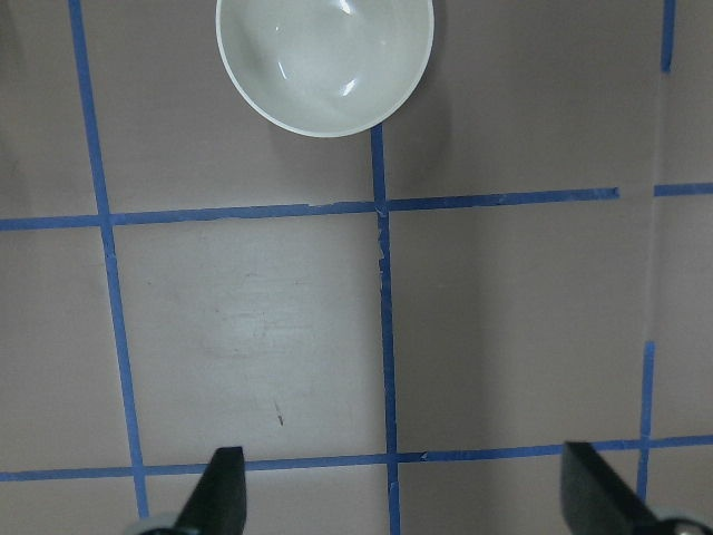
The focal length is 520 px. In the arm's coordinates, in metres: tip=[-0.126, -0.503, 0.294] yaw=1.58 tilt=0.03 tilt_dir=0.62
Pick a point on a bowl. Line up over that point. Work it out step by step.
Bowl: pixel (325, 67)
Going straight down, the gripper lands at: (369, 287)
Gap right in the picture ≈ -0.032 m
Gap up in the picture ≈ 0.185 m
Picture right, in the arm's axes = (cos(yaw), sin(yaw)) = (cos(1.58), sin(1.58)) = (-0.009, 1.000)
Picture up, in the arm's axes = (-sin(yaw), cos(yaw)) = (-1.000, -0.009)
Move = gap right × picture right + gap up × picture up = -0.032 × (-0.009, 1.000) + 0.185 × (-1.000, -0.009) = (-0.185, -0.034) m
Target = tip + move = (-0.126, -0.503) + (-0.185, -0.034) = (-0.311, -0.537) m
Length of the move = √((-0.185)² + (-0.034)²) = 0.188 m
Already lined up (within 0.02 m)? 0.188 ≥ 0.02, so no
